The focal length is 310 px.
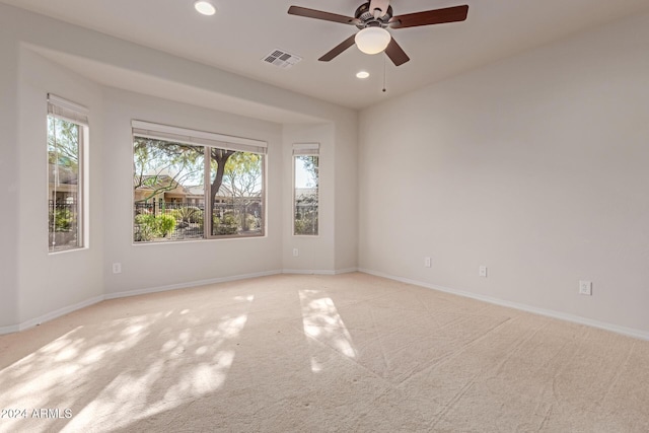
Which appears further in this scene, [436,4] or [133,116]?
[133,116]

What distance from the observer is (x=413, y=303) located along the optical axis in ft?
11.7

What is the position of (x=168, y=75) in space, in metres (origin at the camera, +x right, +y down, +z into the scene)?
(-1.73, -1.57, 3.43)

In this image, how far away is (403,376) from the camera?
200 centimetres

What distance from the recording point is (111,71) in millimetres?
3230

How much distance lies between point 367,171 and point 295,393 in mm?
3947

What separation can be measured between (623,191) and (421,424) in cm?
279

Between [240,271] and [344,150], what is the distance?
257 cm

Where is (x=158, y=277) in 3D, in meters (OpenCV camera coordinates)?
(-2.17, 0.80, 4.04)

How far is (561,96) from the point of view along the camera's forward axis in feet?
10.2

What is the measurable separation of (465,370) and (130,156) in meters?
4.22

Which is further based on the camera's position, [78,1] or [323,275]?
[323,275]

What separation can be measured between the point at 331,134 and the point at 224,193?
6.38 feet

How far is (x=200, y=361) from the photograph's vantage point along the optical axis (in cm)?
219

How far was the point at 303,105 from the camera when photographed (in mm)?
4586

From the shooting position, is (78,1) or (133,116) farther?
(133,116)

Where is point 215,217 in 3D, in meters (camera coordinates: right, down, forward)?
(-1.64, 0.02, 4.64)

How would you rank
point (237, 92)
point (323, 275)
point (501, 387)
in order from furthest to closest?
point (323, 275)
point (237, 92)
point (501, 387)

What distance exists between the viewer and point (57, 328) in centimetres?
278

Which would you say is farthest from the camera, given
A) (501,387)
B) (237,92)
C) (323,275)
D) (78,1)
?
(323,275)

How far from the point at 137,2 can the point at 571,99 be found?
408 cm

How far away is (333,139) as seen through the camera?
504 centimetres

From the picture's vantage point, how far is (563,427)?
60.9 inches
